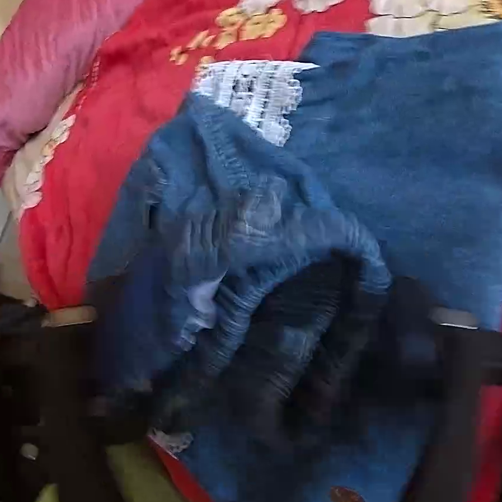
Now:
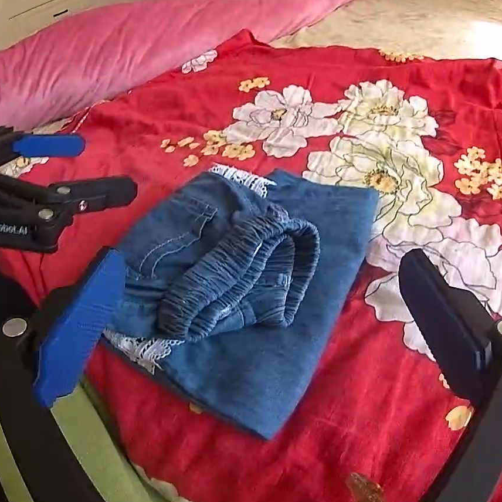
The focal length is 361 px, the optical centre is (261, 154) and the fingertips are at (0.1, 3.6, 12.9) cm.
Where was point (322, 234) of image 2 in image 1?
[435, 157]
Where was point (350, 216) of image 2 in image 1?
[482, 100]
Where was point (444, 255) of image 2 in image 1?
out of view
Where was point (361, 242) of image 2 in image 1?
out of view
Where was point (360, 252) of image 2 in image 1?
out of view
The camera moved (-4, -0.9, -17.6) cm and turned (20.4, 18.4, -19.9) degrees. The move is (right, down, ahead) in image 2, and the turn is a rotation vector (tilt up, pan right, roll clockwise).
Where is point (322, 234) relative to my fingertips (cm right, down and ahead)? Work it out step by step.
Same point in image 1: (435, 157)
Lens distortion: large, but it has little effect on this depth
Corrected for the turn = (435, 157) rotated by (-20.4, -18.4, 19.9) degrees = (284, 325)
Shift in y = 325 - 234 = 91 px
Pixels from centre = 325 - 154 = 171 px
Depth = (focal length · move down - pixels from centre · move ahead) / shift = (361 · (-0.9) - 171 · (-17.6)) / 91 = (-324.9 - (-3009.6)) / 91 = 2684.7 / 91 = 29.5 cm
Right of the camera ≈ 5.1 cm
Down from the camera ≈ 6.8 cm
From the fingertips = (right, down, depth) - fingertips = (5.1, 6.8, 29.5) - (0.1, 3.6, 12.9) = (5.0, 3.2, 16.6) cm
Would the fingertips close on that exact spot? no
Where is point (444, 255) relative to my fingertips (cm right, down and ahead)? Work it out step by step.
Same point in image 1: out of view, so can't triangulate
Depth by eye ≈ 26.5 cm
Right of the camera ≈ 15.3 cm
Down from the camera ≈ 8.4 cm
From the fingertips = (right, down, depth) - fingertips = (15.3, 8.4, 26.5) - (0.1, 3.6, 12.9) = (15.2, 4.8, 13.6) cm
Would the fingertips close on that exact spot? no
